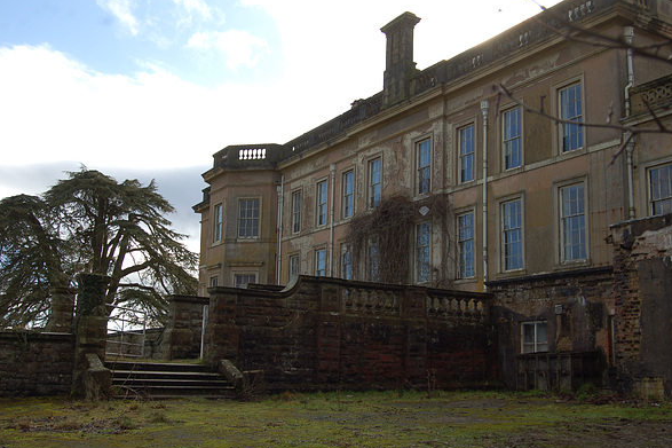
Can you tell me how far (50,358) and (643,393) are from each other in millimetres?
11675

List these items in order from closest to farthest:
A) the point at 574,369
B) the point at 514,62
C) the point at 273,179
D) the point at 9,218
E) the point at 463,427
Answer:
the point at 463,427
the point at 574,369
the point at 514,62
the point at 9,218
the point at 273,179

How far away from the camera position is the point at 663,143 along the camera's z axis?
16668 millimetres

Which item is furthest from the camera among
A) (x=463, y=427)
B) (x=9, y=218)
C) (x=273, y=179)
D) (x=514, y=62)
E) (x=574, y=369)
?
(x=273, y=179)

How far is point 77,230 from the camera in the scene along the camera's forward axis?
93.4ft

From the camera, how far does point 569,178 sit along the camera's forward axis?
18.7m

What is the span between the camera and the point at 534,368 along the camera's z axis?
1646cm

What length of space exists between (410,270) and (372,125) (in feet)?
19.9

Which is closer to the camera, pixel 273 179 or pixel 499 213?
pixel 499 213

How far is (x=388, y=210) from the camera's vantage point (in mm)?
24539

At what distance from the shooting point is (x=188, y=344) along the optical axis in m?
19.6

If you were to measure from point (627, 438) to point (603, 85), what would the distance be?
39.2ft

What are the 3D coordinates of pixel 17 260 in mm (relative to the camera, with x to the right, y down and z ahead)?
(-11641, 1340, 25254)

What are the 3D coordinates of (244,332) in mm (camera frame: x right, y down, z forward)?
(-2107, 2502, 15954)

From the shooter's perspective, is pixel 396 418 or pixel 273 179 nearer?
pixel 396 418

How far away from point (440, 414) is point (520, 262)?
30.2ft

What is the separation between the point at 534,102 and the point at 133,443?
15.6m

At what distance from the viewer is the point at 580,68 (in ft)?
61.6

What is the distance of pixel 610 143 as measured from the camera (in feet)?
57.9

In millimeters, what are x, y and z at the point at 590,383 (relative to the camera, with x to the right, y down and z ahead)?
(5580, 3494, 15327)

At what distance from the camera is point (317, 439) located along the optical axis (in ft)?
28.0

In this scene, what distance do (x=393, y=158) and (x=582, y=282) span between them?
9.87 meters

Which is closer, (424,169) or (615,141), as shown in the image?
(615,141)
